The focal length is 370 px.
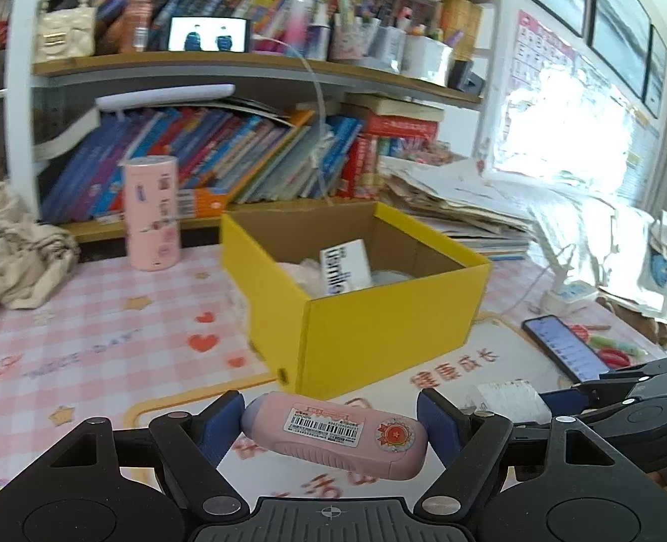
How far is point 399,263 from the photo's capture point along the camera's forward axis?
0.531 m

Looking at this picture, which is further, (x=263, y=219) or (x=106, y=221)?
(x=106, y=221)

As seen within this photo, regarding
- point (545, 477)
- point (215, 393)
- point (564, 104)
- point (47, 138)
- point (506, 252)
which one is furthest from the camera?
point (564, 104)

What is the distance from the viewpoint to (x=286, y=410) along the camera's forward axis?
131 mm

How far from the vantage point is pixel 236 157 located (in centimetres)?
67.3

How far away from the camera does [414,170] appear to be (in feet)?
2.658

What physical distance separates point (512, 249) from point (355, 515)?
0.793 meters

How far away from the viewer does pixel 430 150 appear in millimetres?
864

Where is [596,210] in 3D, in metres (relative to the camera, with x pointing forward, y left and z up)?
(1.486, -1.278, 0.327)

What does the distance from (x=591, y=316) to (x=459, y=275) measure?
415 mm

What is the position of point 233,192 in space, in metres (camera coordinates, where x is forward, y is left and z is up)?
(0.688, 0.189, 0.151)

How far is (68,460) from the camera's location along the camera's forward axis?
0.214 ft

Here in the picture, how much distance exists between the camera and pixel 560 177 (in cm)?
159.9

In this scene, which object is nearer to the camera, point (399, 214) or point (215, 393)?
point (215, 393)

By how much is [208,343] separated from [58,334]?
198 millimetres

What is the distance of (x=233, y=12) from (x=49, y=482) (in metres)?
0.718

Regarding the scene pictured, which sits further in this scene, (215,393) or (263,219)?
(263,219)

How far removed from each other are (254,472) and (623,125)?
2.708 meters

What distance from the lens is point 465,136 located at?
88.6 centimetres

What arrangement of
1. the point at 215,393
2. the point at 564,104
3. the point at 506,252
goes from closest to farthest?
the point at 215,393
the point at 506,252
the point at 564,104

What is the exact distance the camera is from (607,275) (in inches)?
55.18

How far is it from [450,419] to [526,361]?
1.314ft

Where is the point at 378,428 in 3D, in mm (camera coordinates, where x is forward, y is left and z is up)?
(122, -16, -55)
